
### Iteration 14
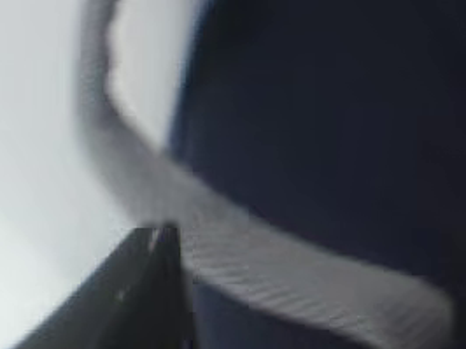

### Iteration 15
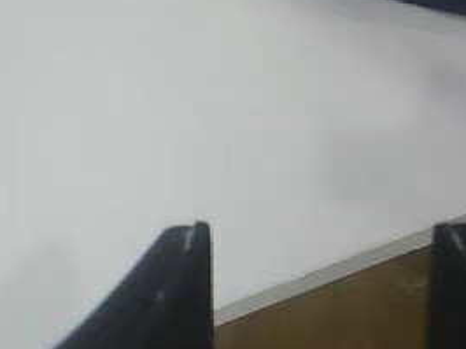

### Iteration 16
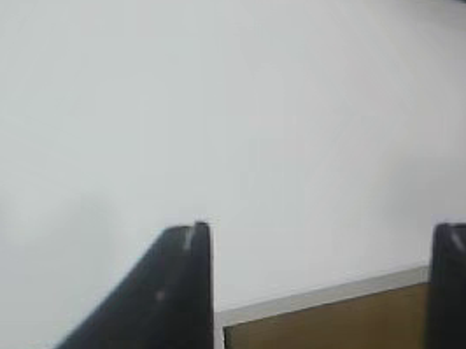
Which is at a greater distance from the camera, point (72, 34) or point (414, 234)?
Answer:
Point (72, 34)
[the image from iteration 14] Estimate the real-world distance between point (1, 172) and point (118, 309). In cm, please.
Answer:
27.3 centimetres
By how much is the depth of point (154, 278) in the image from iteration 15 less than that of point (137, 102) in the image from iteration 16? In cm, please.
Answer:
31.9 centimetres
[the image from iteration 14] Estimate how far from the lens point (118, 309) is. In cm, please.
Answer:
9.5 centimetres
